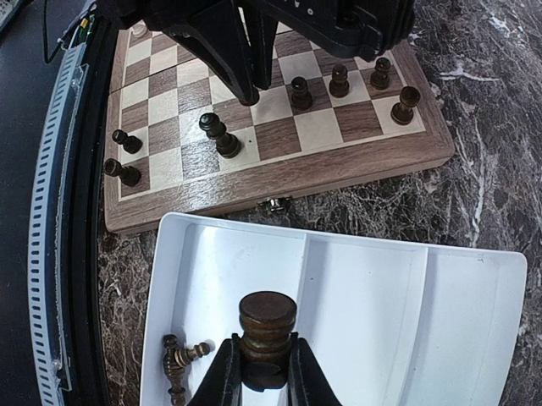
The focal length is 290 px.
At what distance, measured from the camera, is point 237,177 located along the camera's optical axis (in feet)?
0.682

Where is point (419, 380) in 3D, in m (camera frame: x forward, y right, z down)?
(0.169, 0.118, 0.133)

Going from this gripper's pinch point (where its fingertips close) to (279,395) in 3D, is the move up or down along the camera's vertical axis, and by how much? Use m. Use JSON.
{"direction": "down", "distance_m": 0.094}

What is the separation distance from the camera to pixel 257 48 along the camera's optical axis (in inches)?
5.66

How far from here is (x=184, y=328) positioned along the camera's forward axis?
0.215 metres

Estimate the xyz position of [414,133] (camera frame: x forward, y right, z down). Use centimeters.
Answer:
(18.8, 11.0, -5.1)

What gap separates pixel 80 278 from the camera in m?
0.248

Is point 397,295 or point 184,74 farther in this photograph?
point 184,74

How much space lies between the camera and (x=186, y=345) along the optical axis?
0.696 feet

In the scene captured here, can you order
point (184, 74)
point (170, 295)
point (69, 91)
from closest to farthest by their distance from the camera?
point (170, 295) < point (184, 74) < point (69, 91)

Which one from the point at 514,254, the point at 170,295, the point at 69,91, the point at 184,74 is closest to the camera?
the point at 514,254

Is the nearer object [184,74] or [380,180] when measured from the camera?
[380,180]

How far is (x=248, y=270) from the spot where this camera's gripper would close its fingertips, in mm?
122

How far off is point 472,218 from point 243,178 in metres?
0.184

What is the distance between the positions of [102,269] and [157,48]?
22.7cm

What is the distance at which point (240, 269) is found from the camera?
0.710 ft

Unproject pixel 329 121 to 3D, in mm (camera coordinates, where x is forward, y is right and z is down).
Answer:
(203, 48, -60)

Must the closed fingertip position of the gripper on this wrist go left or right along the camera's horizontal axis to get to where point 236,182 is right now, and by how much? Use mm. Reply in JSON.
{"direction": "left", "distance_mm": 19}

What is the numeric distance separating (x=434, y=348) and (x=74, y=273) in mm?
334

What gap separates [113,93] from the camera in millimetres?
254

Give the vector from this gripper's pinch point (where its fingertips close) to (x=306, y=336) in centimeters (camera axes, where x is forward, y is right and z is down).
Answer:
(10.2, 3.1, 4.5)

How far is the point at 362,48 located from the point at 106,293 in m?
0.276

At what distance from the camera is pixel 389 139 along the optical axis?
0.626ft

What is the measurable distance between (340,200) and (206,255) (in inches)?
4.45

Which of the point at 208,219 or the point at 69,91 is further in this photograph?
the point at 69,91

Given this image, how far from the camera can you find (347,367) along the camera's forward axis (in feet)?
0.604

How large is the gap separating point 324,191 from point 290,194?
0.096 ft
